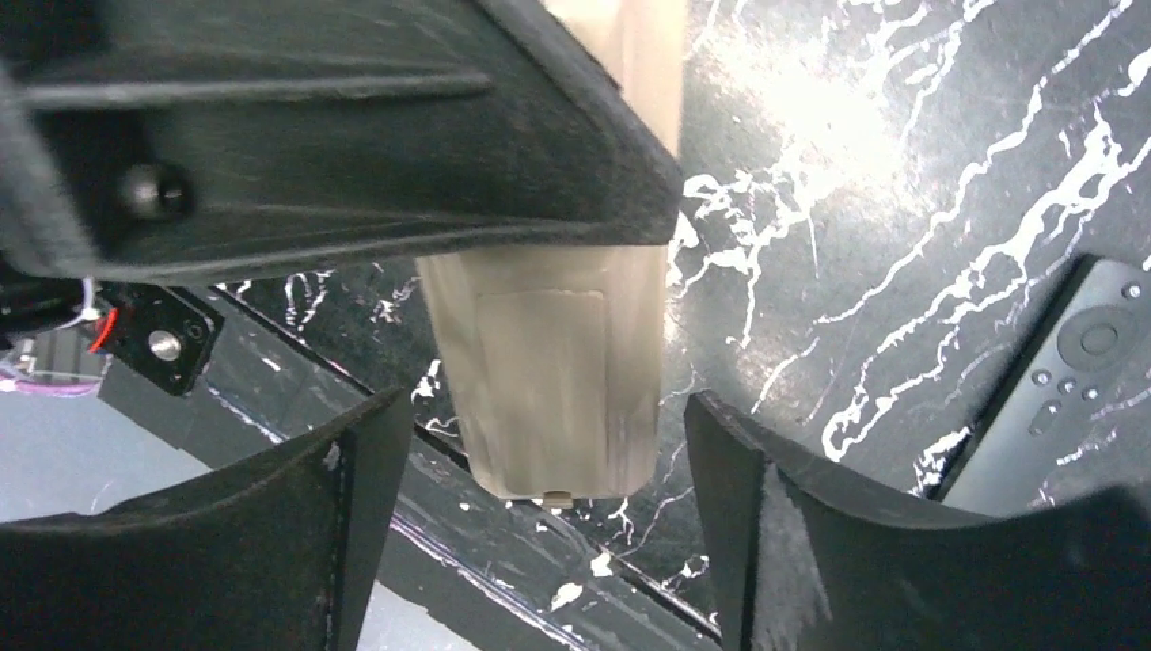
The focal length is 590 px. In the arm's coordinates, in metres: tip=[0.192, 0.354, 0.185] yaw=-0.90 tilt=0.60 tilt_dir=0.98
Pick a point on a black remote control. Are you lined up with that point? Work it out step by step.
Black remote control: pixel (1097, 324)
Where the gripper would land if lowered straight down: (545, 401)
Error right in the picture ≈ 0.220 m
Error up in the picture ≈ -0.015 m (measured parallel to the ground, though from here the point appears above the landing spot)
Picture right, in the arm's axes = (cos(yaw), sin(yaw)) = (cos(-0.90), sin(-0.90)) = (0.622, -0.783)
Picture up, in the arm's axes = (-sin(yaw), cos(yaw)) = (0.783, 0.622)
Move = error right × picture right + error up × picture up = 0.220 × (0.622, -0.783) + (-0.015) × (0.783, 0.622) = (0.125, -0.182) m
New position = tip + move = (0.192, 0.354) + (0.125, -0.182) = (0.317, 0.172) m
Distance to move = √(0.125² + (-0.182)²) = 0.221 m
Lined up (within 0.02 m)? 0.221 ≥ 0.02, so no
